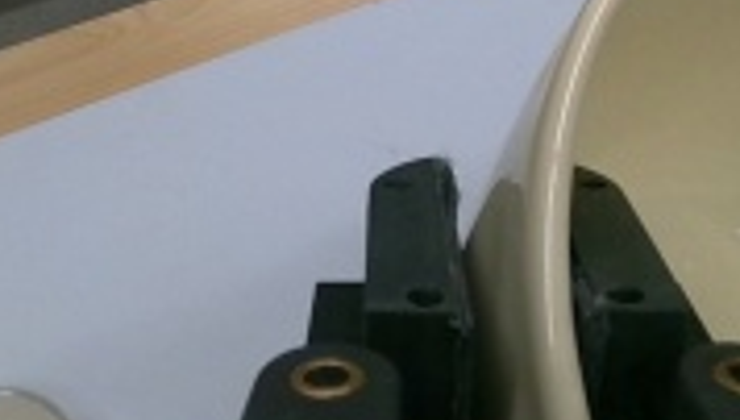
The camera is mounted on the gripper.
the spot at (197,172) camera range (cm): 35.2
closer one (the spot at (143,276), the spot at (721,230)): spot at (721,230)
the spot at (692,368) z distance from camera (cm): 7.1
